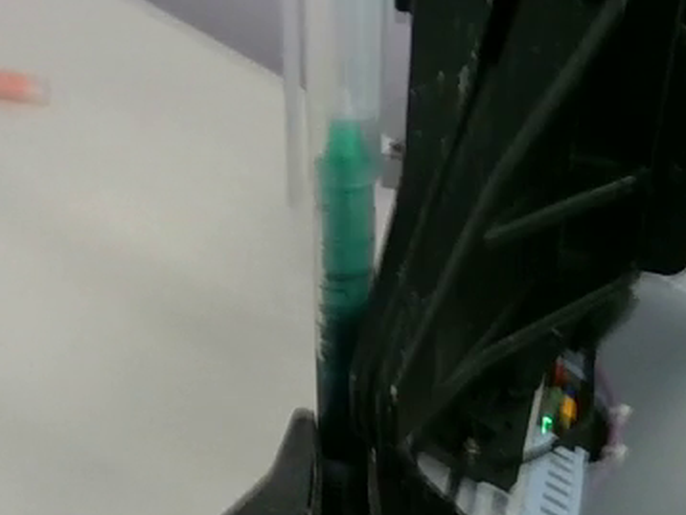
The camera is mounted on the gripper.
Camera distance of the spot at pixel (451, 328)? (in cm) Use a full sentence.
Along the camera's viewing axis, the spot at pixel (451, 328) is 11.9 centimetres out.
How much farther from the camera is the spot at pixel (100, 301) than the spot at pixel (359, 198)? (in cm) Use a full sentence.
The front-to-back separation from the spot at pixel (359, 198) back to the spot at pixel (100, 301) is 33.1 centimetres.
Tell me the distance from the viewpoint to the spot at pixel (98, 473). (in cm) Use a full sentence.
The range from the camera to the spot at pixel (98, 473) is 36.2 centimetres.
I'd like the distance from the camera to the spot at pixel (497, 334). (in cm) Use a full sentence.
The distance from the camera to the spot at pixel (497, 334) is 13.6 centimetres.
